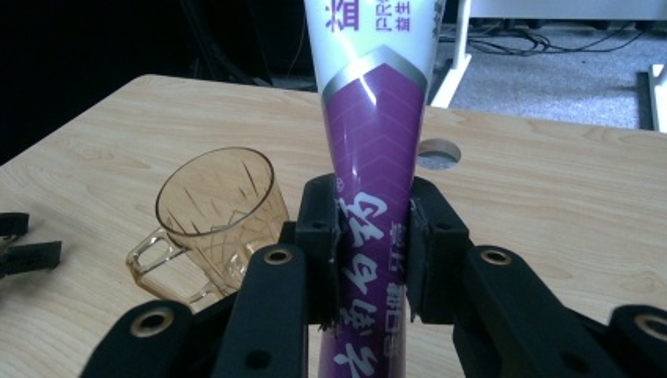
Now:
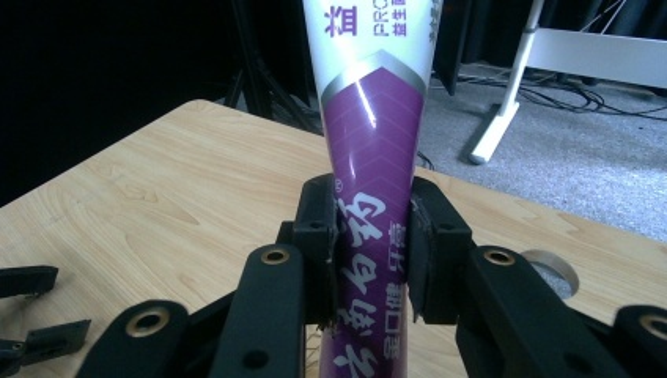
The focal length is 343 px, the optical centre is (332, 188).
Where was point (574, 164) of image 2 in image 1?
[525, 103]
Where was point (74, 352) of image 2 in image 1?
[51, 267]
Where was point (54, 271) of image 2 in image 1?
[25, 216]
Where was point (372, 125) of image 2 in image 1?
moved
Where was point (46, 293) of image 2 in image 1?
[22, 235]
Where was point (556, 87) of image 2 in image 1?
[504, 35]
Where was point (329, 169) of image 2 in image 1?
[262, 109]
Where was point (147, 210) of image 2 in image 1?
[104, 165]
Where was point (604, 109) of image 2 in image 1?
[550, 49]
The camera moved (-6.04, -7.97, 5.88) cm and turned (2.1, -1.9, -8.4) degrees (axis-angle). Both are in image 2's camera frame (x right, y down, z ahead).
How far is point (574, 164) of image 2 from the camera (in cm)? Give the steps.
In image 1: (525, 103)
Lens distortion: small
Without the rotation = (525, 103) rotated by (-2.1, 1.9, 8.4) degrees = (548, 145)
Disparity in x = 548 - 574 = -26 px
Pixels from centre = 548 - 332 = 216 px
Depth = (focal length * move right - pixels from centre * move ahead) / disparity = (343 * (-6.04) - 216 * 5.88) / (-26) = (-2071.72 - 1270.08) / (-26) = -3341.8 / (-26) = 128.5 cm
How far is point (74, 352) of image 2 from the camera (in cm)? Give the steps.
In image 1: (51, 267)
Lens distortion: small
Without the rotation = (51, 267) rotated by (-2.1, 1.9, 8.4) degrees = (59, 238)
Disparity in y = 238 - 352 = -114 px
Pixels from centre = 238 - 188 = 50 px
Depth = (focal length * move down - pixels from centre * move ahead) / disparity = (343 * (-7.97) - 50 * 5.88) / (-114) = (-2733.71 - 294) / (-114) = -3027.71 / (-114) = 26.6 cm
